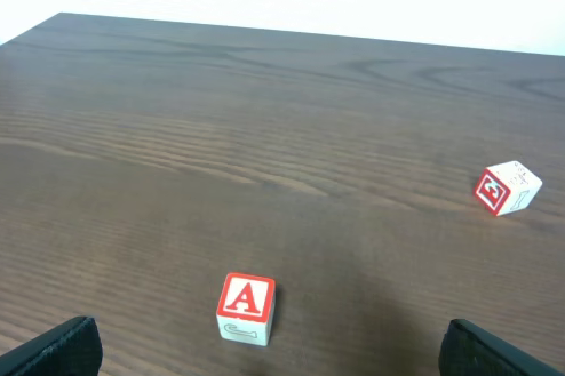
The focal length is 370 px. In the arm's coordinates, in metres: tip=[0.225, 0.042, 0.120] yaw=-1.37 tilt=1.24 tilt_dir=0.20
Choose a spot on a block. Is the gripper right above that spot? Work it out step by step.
Block: at (245, 313)
Where the gripper would land: below the picture
Gap right in the picture ≈ -0.012 m
Gap up in the picture ≈ 0.063 m
Picture right, in the arm's axes = (cos(yaw), sin(yaw)) = (cos(-1.37), sin(-1.37)) = (0.199, -0.980)
Picture up, in the arm's axes = (-sin(yaw), cos(yaw)) = (0.980, 0.199)
Move = gap right · picture right + gap up · picture up = -0.012 · (0.199, -0.980) + 0.063 · (0.980, 0.199) = (0.059, 0.024) m
Target = tip + move = (0.225, 0.042) + (0.059, 0.024) = (0.284, 0.066) m
Length of the move = √(0.059² + 0.024²) = 0.064 m
Lined up (within 0.02 m)? 0.064 ≥ 0.02, so no
